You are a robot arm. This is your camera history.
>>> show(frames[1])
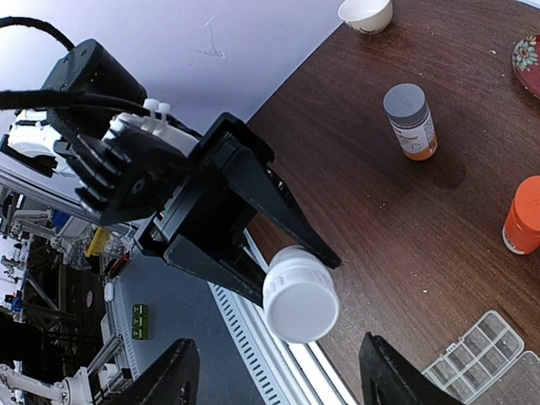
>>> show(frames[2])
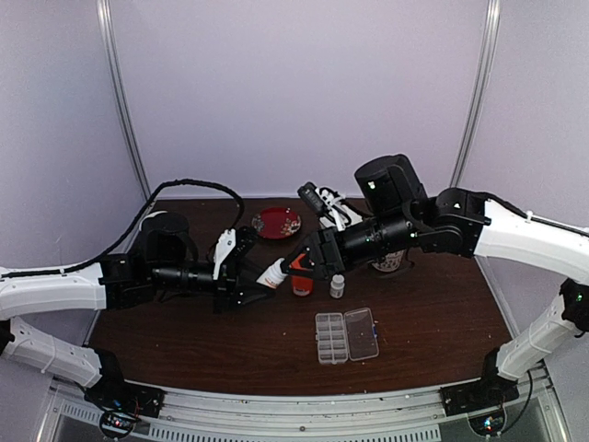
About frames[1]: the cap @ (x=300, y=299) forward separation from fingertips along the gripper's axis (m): 0.021
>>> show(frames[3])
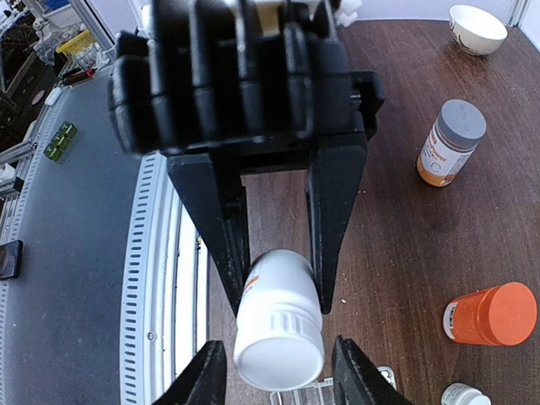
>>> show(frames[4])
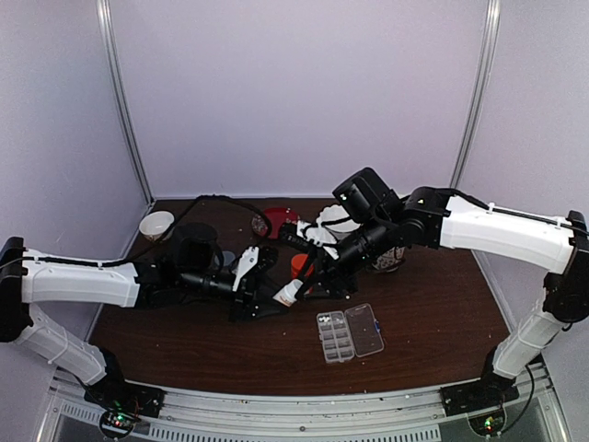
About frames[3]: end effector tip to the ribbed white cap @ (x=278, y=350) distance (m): 0.017
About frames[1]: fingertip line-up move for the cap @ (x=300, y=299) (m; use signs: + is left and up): [-0.009, 0.008]
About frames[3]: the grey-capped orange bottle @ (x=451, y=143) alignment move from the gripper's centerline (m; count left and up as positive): [-0.173, 0.041]
